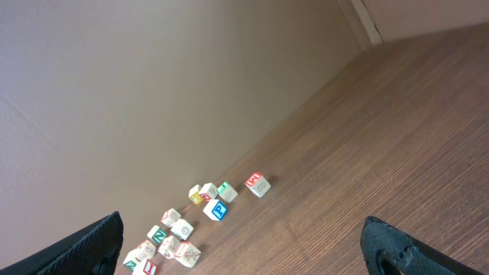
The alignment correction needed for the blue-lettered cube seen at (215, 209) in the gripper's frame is 6 cm to the left and 26 cm down.
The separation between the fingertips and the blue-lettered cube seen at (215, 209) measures 41 cm.
